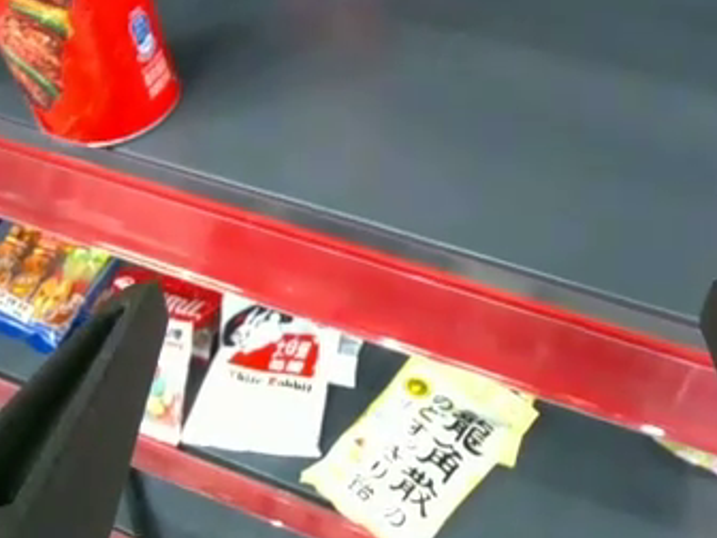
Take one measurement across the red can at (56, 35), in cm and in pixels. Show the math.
Physical span ≈ 5.9 cm
Edges: (2, 53), (150, 4)
Apparent span = √((150 − 2)² + (53 − 4)²) = 156 px
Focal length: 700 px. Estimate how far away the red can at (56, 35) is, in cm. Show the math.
Depth = focal length × physical span ÷ apparent span = 700 × 5.9 ÷ 156 = 26.5 cm
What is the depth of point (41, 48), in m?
0.27
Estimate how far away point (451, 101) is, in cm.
31.7
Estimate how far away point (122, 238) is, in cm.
31.7
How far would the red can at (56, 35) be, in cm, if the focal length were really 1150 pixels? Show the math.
Depth = focal length × physical span ÷ apparent span = 1150 × 5.9 ÷ 156 = 43.5 cm
